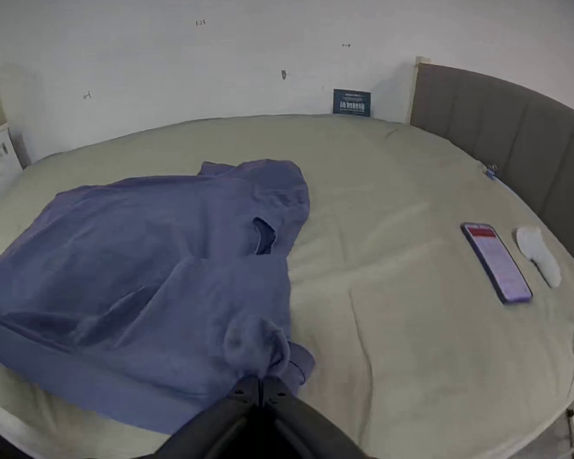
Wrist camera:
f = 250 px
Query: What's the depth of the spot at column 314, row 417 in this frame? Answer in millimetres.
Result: 66 millimetres.
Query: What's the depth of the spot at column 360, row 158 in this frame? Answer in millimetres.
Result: 569 millimetres.
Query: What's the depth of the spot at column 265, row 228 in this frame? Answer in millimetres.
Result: 316 millimetres.
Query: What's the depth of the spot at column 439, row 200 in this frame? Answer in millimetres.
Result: 428 millimetres.
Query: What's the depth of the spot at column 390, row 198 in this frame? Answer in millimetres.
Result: 424 millimetres.
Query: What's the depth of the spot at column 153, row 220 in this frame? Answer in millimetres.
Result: 313 millimetres.
